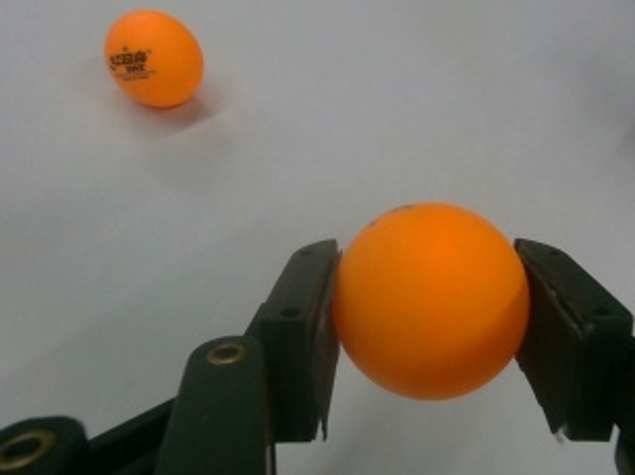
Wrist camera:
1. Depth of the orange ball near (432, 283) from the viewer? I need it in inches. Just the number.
2.8
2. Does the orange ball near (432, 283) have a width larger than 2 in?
No
